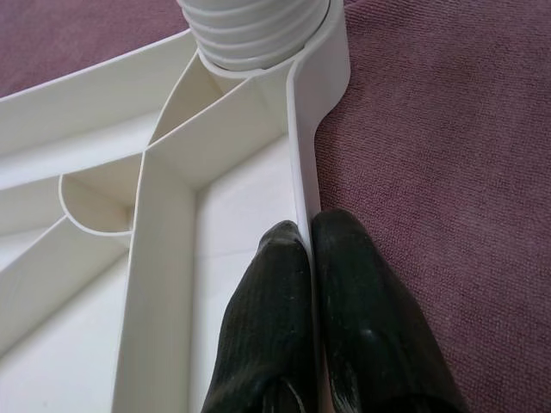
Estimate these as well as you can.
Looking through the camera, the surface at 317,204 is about 10.9 cm away.
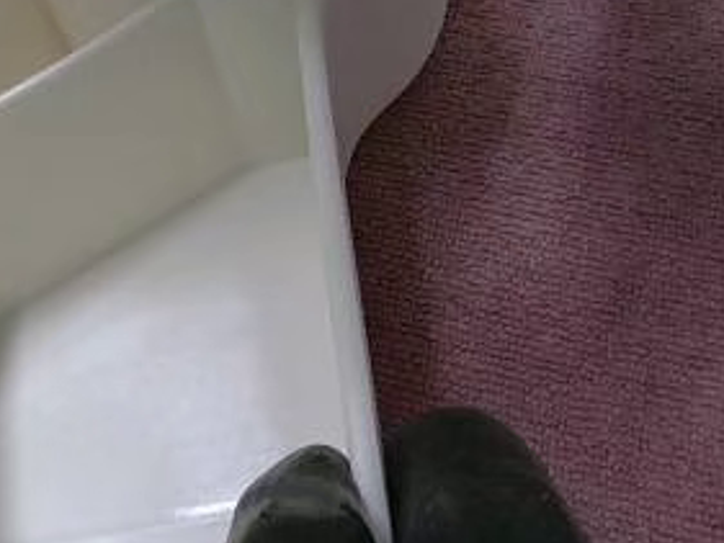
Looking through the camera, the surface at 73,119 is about 13.0 cm away.
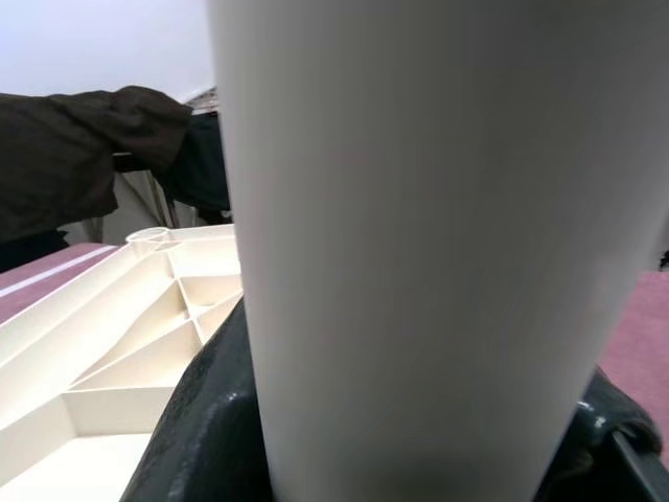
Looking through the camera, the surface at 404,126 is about 3.9 cm away.
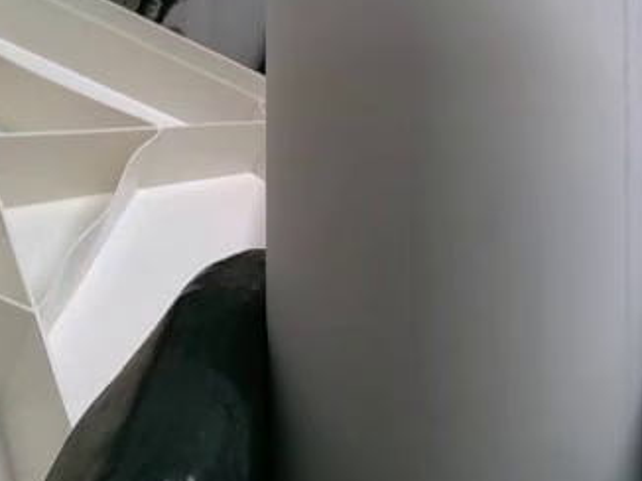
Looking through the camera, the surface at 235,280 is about 7.2 cm away.
